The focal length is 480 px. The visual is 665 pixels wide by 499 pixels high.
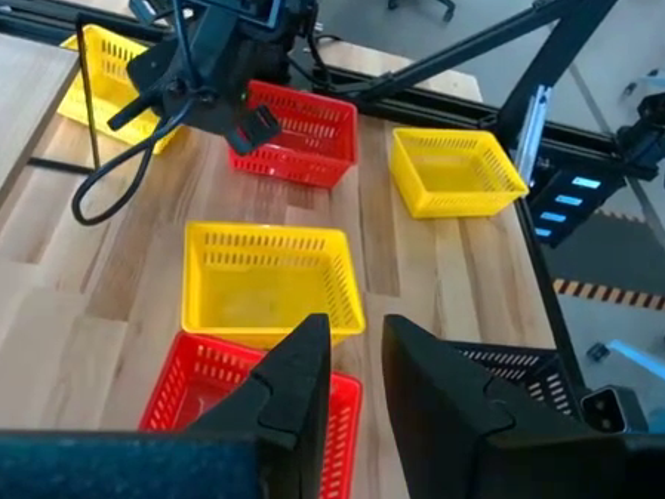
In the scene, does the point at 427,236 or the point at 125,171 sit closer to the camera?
the point at 125,171

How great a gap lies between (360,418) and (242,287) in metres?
0.167

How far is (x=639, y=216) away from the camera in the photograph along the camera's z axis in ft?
7.451

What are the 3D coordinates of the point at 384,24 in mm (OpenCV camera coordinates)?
(280, -1221, 2613)

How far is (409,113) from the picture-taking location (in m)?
0.715

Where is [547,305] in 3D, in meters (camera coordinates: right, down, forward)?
(0.258, 0.068, 0.580)

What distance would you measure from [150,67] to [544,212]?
0.711m

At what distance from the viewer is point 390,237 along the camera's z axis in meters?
0.574

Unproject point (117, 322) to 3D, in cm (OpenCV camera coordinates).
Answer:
(-19.1, 6.4, 41.9)

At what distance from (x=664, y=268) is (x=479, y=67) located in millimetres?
1179

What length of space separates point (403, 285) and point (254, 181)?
212 millimetres

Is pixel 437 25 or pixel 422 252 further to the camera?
pixel 437 25

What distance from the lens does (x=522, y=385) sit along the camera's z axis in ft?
1.634

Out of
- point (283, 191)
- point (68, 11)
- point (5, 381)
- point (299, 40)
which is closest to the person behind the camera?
point (5, 381)

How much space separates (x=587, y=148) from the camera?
804 millimetres

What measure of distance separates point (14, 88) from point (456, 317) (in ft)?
1.506

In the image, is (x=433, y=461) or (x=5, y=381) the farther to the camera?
(x=5, y=381)

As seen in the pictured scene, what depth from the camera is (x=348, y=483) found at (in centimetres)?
34.2

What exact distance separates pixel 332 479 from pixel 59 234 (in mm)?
337

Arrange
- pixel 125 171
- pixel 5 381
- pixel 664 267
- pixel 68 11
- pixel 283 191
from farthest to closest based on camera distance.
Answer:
pixel 664 267 → pixel 68 11 → pixel 283 191 → pixel 125 171 → pixel 5 381

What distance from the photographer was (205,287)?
46.2cm

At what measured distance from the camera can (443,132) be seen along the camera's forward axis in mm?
641

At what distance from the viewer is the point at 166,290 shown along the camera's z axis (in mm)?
452
